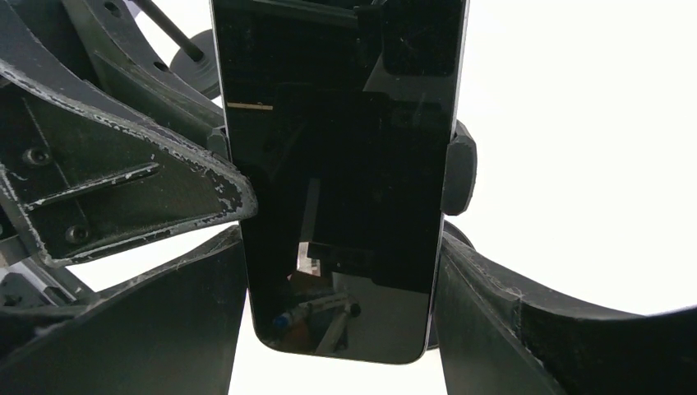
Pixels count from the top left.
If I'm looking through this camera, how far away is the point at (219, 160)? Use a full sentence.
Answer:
Relative to the camera, the point at (219, 160) sits at a depth of 0.114 m.
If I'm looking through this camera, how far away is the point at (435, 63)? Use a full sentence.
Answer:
Relative to the camera, the point at (435, 63) sits at a depth of 0.098 m.
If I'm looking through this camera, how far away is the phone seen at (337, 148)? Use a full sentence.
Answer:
Relative to the camera, the phone seen at (337, 148) sits at a depth of 0.110 m.
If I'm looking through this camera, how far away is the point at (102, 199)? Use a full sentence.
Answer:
Relative to the camera, the point at (102, 199) sits at a depth of 0.126 m.
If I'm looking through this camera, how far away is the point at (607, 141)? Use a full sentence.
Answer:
Relative to the camera, the point at (607, 141) sits at a depth of 0.294 m.
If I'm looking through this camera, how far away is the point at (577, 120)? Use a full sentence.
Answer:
Relative to the camera, the point at (577, 120) sits at a depth of 0.308 m.
